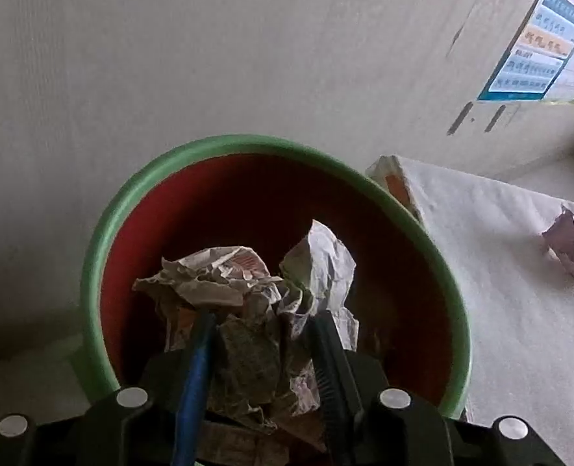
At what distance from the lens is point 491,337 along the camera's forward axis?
0.279 metres

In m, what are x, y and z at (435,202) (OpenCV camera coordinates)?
(0.138, -0.028, 0.354)

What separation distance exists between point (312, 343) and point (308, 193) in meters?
0.213

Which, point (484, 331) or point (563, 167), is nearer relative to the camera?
point (484, 331)

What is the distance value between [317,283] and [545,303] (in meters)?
0.319

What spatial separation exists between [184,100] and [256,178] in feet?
0.446

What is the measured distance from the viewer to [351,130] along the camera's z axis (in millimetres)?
560

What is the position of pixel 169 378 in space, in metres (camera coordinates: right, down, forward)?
(-0.026, 0.034, 0.085)

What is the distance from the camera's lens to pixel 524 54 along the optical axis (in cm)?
63.9

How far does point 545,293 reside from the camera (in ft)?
1.093

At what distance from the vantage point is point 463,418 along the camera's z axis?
230 millimetres

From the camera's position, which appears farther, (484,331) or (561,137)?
(561,137)

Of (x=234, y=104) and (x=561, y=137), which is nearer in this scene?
(x=234, y=104)

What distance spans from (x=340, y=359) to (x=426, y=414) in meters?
0.026

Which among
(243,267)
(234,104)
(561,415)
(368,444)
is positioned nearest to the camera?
(368,444)

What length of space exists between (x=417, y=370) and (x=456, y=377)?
0.148 feet

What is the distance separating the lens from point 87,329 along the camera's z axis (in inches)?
6.92

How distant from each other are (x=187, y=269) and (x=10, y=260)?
1.283ft

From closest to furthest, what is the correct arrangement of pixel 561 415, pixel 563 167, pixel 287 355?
pixel 287 355 < pixel 561 415 < pixel 563 167

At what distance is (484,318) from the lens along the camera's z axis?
289 millimetres

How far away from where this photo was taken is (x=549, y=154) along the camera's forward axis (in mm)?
1388

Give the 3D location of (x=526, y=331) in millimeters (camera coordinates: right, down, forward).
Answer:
(209, 86, 295)

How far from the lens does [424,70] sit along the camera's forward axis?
1.732 ft
